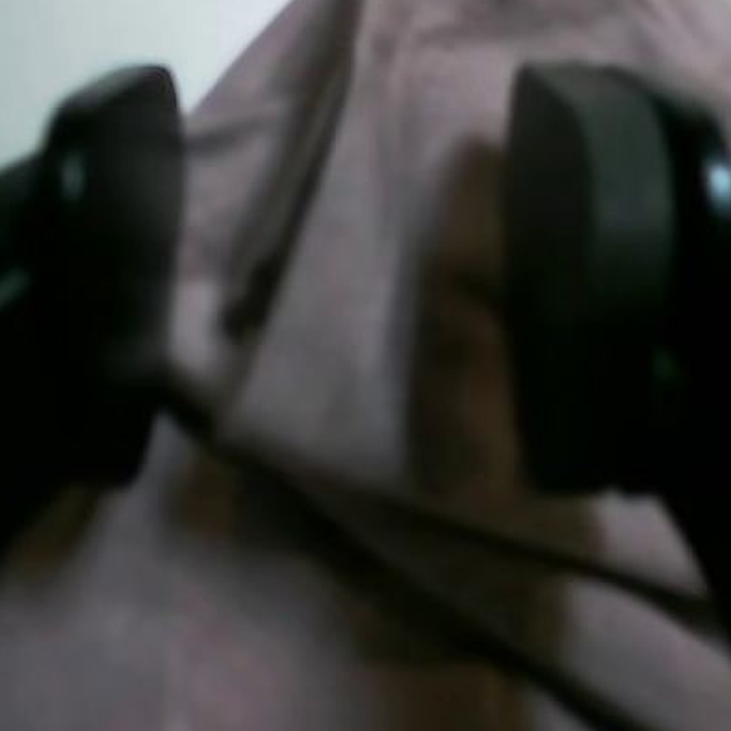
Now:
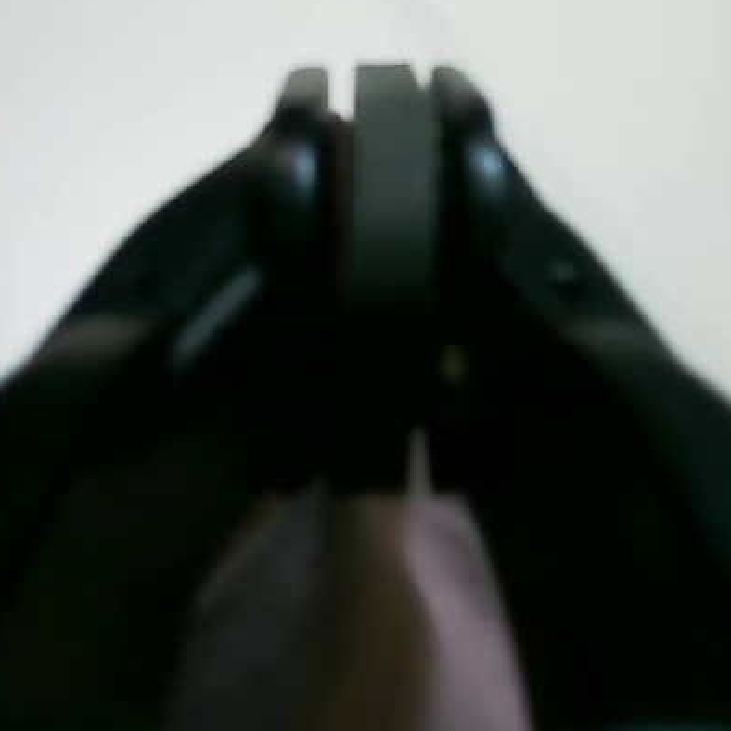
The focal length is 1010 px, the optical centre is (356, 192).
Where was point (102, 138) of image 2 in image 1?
out of view
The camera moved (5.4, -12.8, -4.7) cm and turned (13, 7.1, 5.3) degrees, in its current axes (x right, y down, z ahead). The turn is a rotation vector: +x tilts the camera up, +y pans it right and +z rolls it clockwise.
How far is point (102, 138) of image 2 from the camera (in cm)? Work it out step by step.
Same point in image 1: out of view, so can't triangulate
Depth by eye: about 25.8 cm
